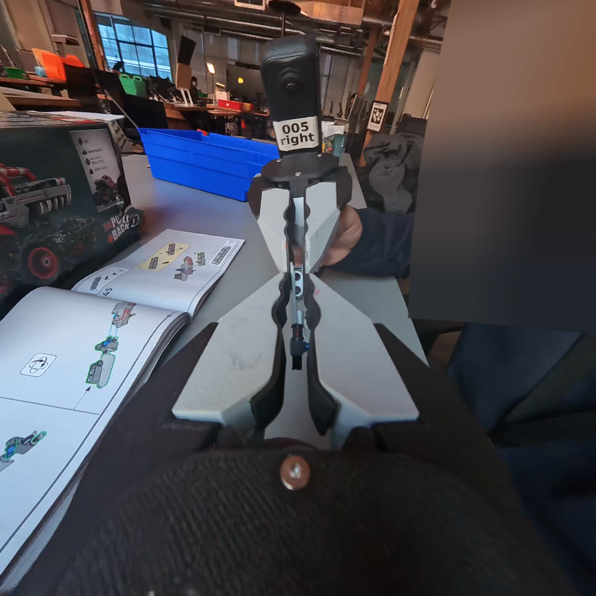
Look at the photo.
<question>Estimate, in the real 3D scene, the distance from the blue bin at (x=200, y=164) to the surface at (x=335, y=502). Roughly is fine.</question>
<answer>It's about 64 cm.</answer>
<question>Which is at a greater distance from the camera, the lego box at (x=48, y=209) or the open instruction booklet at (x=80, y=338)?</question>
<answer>The lego box is more distant.</answer>
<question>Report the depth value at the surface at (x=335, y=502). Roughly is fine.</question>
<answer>5 cm, roughly.</answer>
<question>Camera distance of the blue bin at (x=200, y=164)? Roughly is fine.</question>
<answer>Depth: 55 cm.</answer>
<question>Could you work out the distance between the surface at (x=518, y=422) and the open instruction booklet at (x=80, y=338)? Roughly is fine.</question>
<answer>Looks like 37 cm.</answer>
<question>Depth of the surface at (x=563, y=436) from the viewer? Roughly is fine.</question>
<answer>Maybe 19 cm.</answer>
